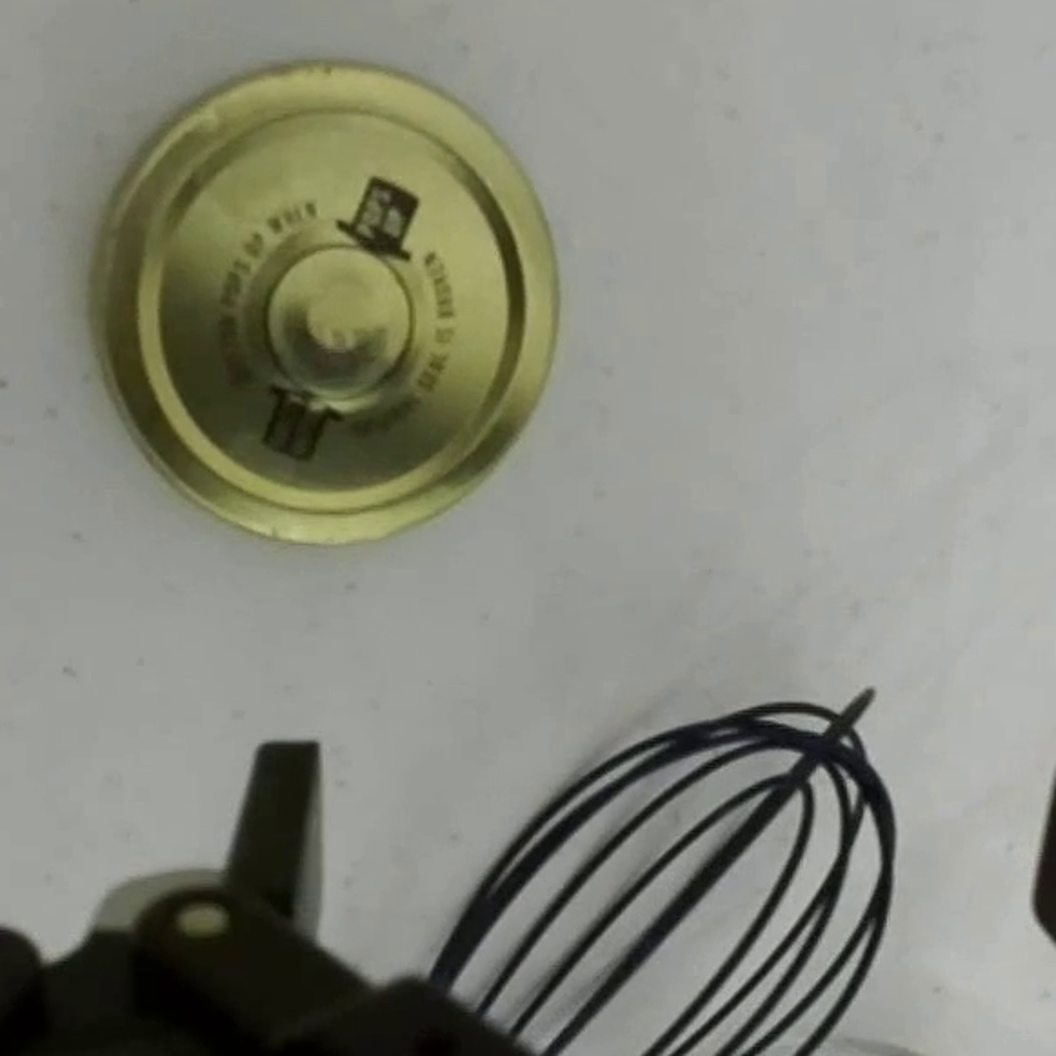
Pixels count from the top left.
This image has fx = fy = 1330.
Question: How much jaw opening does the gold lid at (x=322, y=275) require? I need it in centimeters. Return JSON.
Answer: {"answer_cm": 6.4}

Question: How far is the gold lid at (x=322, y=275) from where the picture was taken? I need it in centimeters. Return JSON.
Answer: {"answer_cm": 18.3}

